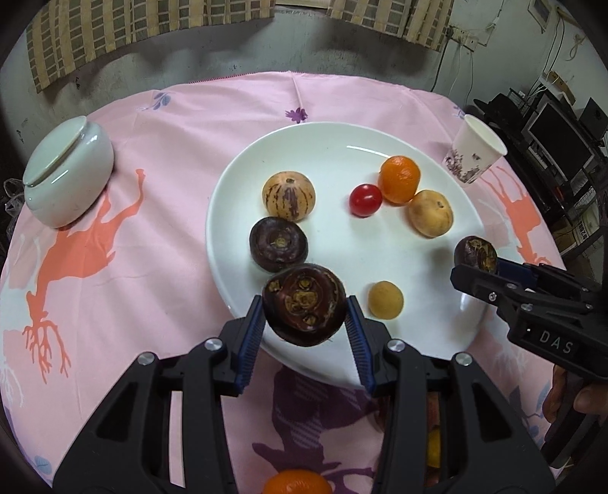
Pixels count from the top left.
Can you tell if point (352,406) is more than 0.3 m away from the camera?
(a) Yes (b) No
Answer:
b
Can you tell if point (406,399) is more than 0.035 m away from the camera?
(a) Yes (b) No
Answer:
a
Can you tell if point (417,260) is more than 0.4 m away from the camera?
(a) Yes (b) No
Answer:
b
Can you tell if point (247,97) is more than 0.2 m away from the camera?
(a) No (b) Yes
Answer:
b
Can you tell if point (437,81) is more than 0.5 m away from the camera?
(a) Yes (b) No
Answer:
a
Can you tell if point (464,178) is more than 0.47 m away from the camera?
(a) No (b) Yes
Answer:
a
